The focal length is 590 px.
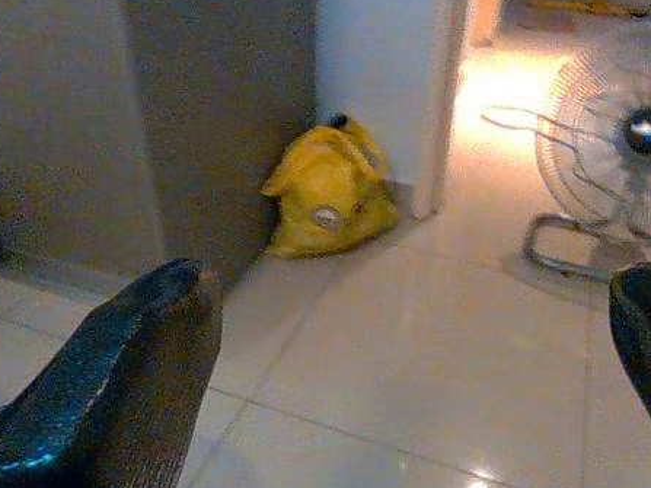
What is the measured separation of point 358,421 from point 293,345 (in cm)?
19.5

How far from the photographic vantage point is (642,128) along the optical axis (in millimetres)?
1031

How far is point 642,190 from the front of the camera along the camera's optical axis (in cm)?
110.6

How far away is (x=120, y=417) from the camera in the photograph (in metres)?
0.068

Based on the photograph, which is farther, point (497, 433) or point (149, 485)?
point (497, 433)

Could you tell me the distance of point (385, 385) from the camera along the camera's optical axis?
1.004 metres

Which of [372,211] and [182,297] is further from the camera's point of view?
[372,211]

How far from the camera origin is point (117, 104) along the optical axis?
0.874 meters

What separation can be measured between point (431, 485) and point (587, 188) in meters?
0.671

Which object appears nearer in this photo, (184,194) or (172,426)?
(172,426)

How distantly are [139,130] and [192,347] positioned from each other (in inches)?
33.22

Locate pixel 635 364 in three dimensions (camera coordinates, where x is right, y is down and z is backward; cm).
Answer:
(5.1, 2.0, -9.3)

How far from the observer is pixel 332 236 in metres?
1.198

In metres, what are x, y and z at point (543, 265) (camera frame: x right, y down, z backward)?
(0.461, 0.047, -1.212)

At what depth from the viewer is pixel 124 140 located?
0.905 meters

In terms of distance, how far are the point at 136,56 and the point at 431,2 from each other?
56.7 centimetres

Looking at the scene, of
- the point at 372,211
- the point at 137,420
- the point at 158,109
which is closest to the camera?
the point at 137,420

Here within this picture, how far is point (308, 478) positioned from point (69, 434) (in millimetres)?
893

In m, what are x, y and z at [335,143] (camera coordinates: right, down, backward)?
(0.022, -0.202, -1.187)

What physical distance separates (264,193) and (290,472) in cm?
54.7

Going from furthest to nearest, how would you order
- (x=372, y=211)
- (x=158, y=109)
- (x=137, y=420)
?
1. (x=372, y=211)
2. (x=158, y=109)
3. (x=137, y=420)

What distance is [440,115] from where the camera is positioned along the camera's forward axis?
121.8cm

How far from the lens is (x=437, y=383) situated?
100.1cm
